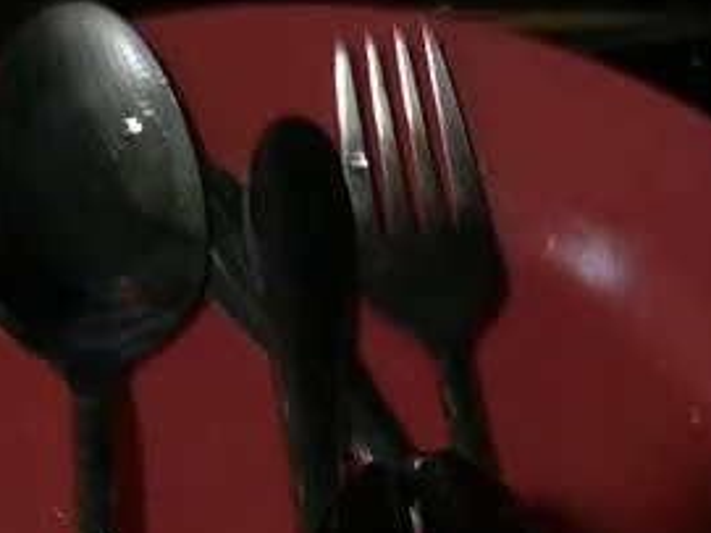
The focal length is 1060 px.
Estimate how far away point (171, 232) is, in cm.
17.2
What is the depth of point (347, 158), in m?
0.186
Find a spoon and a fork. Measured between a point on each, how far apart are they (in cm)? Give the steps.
Spoon: at (82, 240), depth ~ 16.9 cm
Fork: at (431, 274), depth ~ 18.0 cm
Offset in the image plane ~ 5.7 cm
Depth offset = 18.0 - 16.9 = 1.1 cm
Distance = sqrt(offset in the image plane**2 + depth offset**2) = sqrt(5.7**2 + 1.1**2) = 5.8 cm
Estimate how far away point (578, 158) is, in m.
0.184
